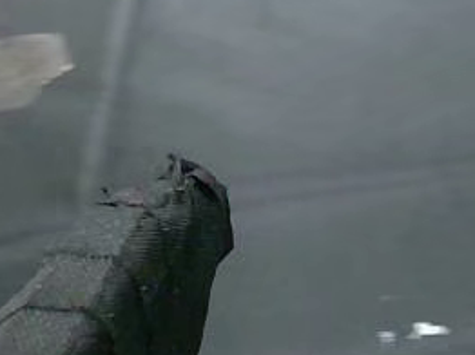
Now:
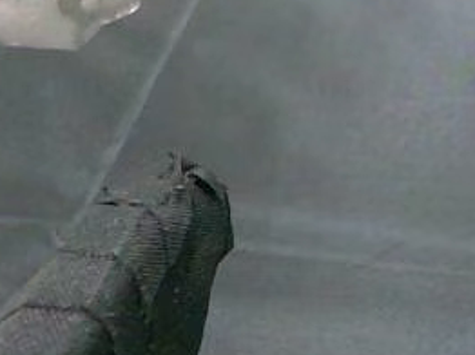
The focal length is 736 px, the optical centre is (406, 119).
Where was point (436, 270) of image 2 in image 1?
[379, 184]
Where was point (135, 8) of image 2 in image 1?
[67, 67]
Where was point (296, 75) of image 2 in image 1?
[226, 86]
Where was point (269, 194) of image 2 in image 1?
[235, 167]
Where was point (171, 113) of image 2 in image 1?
[131, 132]
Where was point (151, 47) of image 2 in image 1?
[94, 92]
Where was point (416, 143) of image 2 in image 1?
[337, 111]
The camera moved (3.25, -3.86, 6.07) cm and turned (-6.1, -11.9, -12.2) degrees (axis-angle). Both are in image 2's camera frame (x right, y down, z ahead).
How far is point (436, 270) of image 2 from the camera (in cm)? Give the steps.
Match in image 1: (379, 184)
Lens distortion: small
Corrected for the turn = (379, 184) rotated by (6.1, 11.9, 12.2) degrees = (527, 115)
Disparity in y = 115 - 270 = -155 px
Pixels from centre = 115 - 119 = -4 px
Depth = (focal length * move down - pixels from centre * move ahead) / disparity = (736 * (-3.86) - (-4) * 6.07) / (-155) = (-2840.96 - (-24.28)) / (-155) = -2816.68 / (-155) = 18.2 cm
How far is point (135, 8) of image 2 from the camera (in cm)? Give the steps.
Match in image 1: (67, 67)
Lens distortion: small
Corrected for the turn = (67, 67) rotated by (6.1, 11.9, 12.2) degrees = (259, -58)
Disparity in x = 259 - 135 = 124 px
Pixels from centre = 259 - 406 = -147 px
Depth = (focal length * move right - pixels from centre * move ahead) / disparity = (736 * 3.25 - (-147) * 6.07) / 124 = (2392 - (-892.29)) / 124 = 3284.29 / 124 = 26.5 cm
